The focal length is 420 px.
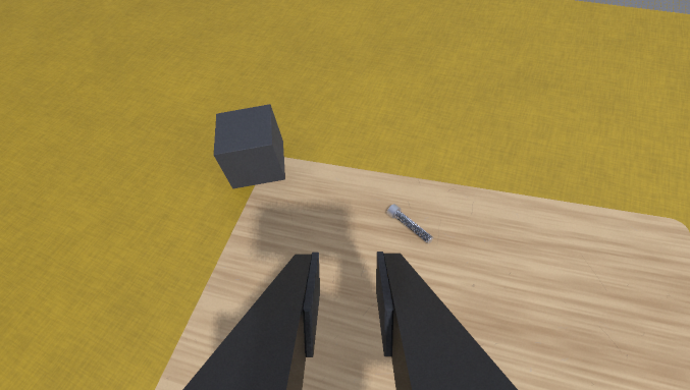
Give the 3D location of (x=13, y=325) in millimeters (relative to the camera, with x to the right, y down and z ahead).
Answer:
(-225, 88, 284)

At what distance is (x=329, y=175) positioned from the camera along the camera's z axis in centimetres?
32.6

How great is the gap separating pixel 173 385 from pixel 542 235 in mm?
250

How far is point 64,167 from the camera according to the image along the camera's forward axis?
36.5cm

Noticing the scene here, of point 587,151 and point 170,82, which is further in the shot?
point 170,82

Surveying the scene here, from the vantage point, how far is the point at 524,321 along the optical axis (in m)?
0.25

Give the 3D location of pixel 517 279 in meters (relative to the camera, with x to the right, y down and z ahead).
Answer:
(0.108, 0.053, 0.263)

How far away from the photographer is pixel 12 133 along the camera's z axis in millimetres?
398

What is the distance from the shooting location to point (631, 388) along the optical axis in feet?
0.73

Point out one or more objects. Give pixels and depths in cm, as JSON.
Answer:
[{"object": "cube", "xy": [249, 147], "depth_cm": 29.5}, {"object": "bolt", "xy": [409, 223], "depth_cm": 28.6}]

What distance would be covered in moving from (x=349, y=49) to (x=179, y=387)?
32.5 cm

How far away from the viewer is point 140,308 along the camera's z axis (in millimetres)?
281

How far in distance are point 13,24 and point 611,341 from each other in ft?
2.29

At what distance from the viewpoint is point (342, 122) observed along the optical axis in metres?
0.36

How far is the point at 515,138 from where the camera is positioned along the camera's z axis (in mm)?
327

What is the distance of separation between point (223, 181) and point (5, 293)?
0.17 meters
